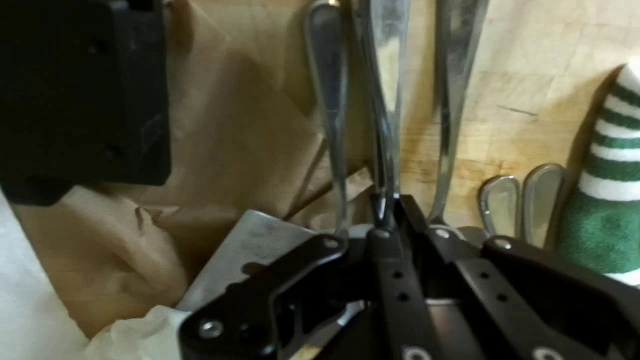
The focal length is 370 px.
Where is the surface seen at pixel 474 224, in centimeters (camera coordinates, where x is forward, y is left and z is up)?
(22.3, -9.2, -2.6)

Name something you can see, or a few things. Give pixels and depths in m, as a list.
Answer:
- spoon (393,90): 0.157 m

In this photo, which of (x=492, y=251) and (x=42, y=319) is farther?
(x=42, y=319)

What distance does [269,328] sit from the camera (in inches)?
3.38

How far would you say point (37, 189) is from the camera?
131 millimetres

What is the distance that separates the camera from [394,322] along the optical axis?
78mm

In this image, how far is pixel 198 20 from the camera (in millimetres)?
143

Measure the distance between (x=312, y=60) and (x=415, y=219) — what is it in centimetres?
8.0

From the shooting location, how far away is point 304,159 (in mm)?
175

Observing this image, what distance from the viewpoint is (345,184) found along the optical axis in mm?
189

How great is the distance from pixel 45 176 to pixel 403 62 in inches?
5.60

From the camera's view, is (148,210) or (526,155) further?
(526,155)

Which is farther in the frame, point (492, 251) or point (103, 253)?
point (103, 253)

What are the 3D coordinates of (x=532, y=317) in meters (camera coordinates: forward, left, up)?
(0.079, -0.045, -0.029)

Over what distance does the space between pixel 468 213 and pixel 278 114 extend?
129 mm

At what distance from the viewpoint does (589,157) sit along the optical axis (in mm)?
199

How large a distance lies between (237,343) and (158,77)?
0.104 m

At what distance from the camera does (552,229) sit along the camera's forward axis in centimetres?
23.0
